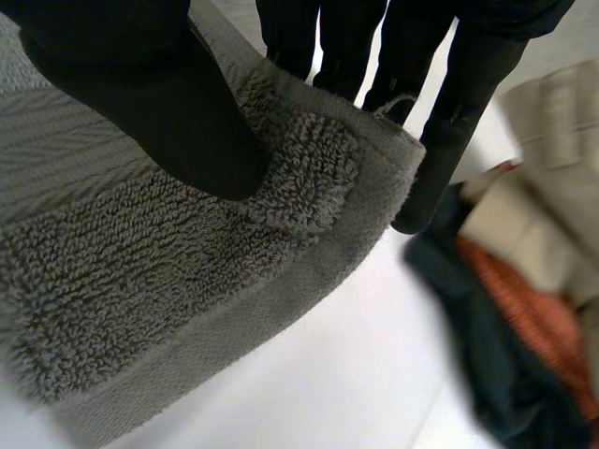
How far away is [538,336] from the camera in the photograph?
24.7 cm

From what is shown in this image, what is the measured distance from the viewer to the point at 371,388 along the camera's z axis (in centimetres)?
22.2

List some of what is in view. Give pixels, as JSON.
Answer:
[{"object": "towel", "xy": [141, 282]}]

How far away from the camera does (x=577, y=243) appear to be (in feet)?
0.710

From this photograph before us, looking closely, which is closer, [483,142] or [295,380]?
[295,380]

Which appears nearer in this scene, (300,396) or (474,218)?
(300,396)

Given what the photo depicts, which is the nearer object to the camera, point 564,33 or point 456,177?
point 456,177

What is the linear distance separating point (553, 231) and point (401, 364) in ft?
0.414

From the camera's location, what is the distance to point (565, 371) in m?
0.248

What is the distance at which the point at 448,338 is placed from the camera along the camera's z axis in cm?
28.4

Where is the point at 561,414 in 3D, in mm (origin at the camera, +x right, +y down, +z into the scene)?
(183, 134, 252)

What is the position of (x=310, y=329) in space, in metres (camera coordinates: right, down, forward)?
(0.008, 0.061, 0.208)

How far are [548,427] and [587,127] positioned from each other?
20.3cm

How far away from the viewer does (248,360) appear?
17.9cm

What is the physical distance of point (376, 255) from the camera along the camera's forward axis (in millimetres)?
263

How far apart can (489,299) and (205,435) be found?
0.200m

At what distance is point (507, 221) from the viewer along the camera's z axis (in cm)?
23.4

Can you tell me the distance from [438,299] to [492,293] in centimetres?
4.5
